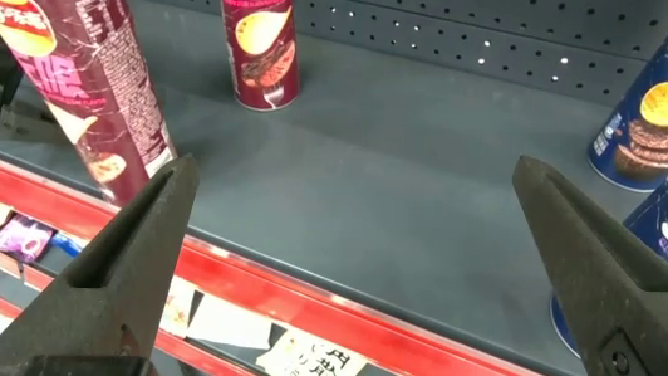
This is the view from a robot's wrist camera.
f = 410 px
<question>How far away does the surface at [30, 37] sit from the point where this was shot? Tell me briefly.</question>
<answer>I'd estimate 19.1 centimetres.</answer>
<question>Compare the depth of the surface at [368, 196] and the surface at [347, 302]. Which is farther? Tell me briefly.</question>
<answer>I'd go with the surface at [368, 196].</answer>
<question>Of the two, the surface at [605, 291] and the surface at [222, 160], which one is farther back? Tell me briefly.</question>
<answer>The surface at [222, 160] is deeper.</answer>
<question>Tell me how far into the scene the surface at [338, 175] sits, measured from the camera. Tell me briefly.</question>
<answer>About 35.2 centimetres from the camera.</answer>
